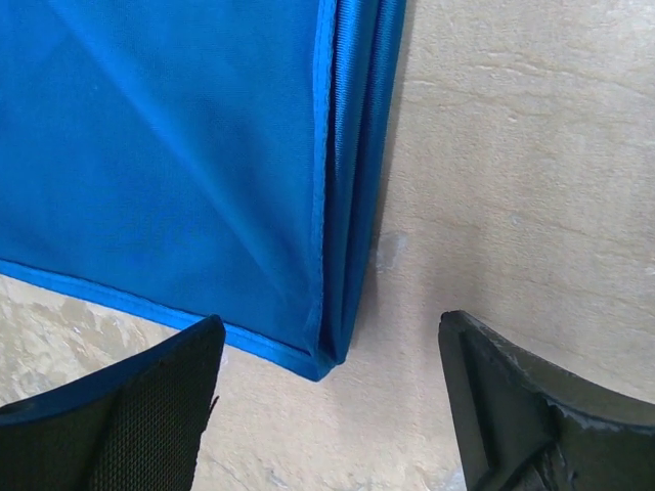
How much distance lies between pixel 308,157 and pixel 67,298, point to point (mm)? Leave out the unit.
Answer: 144
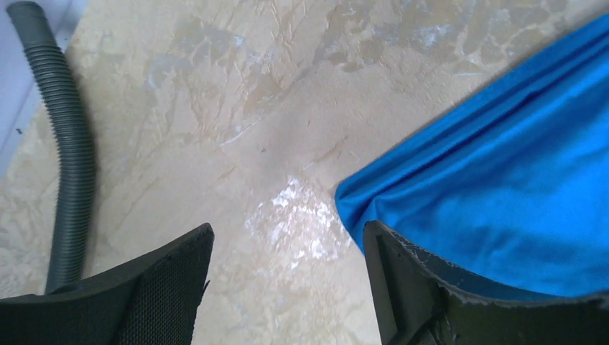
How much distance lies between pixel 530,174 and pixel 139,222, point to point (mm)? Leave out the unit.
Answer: 324
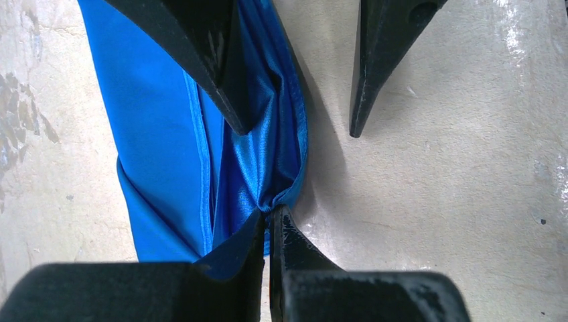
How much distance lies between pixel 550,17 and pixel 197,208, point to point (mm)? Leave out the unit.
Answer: 212
